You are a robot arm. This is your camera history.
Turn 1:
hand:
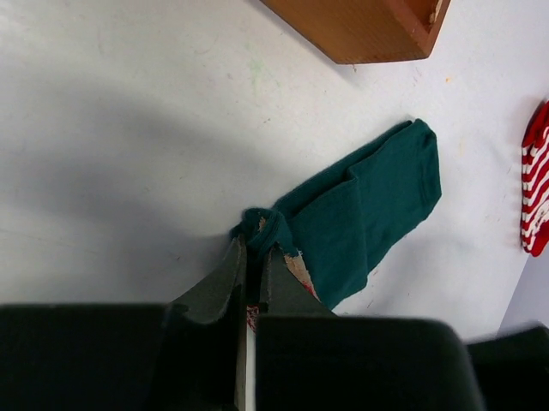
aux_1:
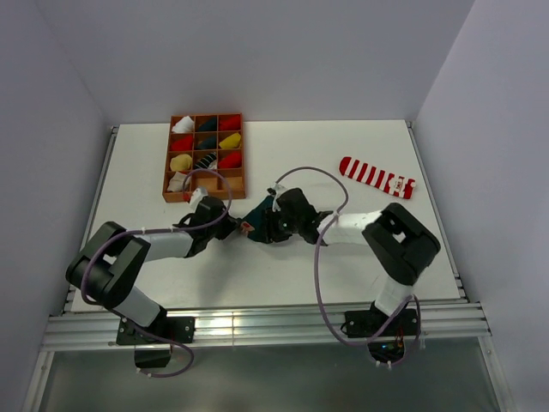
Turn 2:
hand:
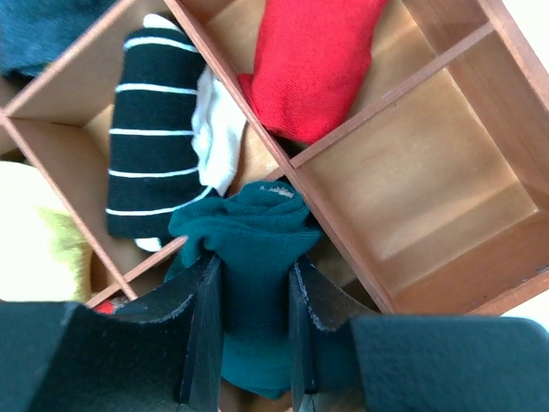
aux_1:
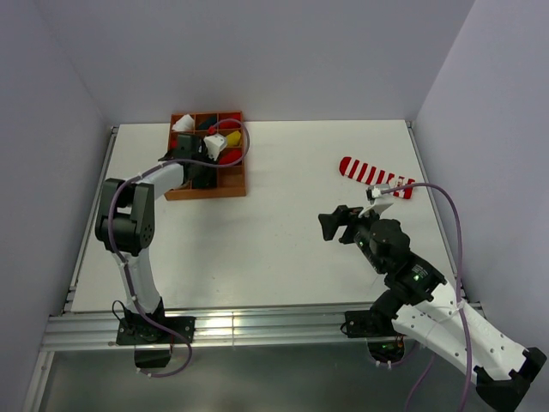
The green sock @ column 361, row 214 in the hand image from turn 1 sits 197 millimetres from the camera.
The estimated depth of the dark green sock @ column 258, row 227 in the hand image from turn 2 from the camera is 118 millimetres.
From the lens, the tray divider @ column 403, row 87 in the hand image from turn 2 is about 115 millimetres away.
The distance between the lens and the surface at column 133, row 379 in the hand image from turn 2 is 50 millimetres.
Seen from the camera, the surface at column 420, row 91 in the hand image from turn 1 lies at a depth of 224 millimetres.
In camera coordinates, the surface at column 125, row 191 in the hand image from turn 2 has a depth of 138 millimetres.
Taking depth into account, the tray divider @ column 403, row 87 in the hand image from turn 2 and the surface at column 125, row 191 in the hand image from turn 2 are 114 millimetres apart.
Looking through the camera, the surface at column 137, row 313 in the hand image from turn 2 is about 71 millimetres away.
